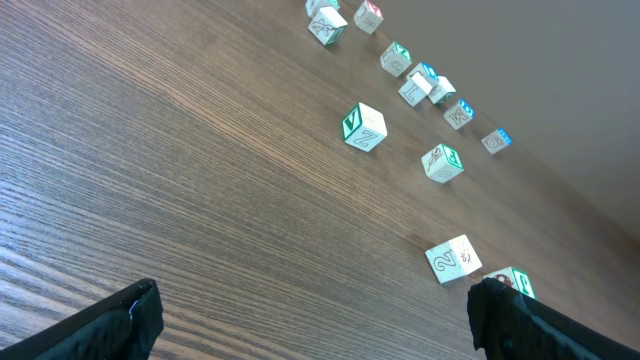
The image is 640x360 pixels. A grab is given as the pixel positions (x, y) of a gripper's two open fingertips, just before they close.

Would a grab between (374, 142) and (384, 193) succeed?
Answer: No

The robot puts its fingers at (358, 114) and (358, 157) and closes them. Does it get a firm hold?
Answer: Yes

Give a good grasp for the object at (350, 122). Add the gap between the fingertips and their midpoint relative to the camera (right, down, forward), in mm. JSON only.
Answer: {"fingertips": [[337, 131], [380, 150]], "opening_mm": 53, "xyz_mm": [37, -38, 316]}

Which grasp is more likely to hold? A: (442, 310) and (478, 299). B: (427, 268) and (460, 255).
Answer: B

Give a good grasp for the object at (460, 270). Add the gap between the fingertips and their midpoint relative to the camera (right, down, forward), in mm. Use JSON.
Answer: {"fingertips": [[425, 232], [464, 293]], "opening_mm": 62, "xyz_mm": [112, 74, 293]}

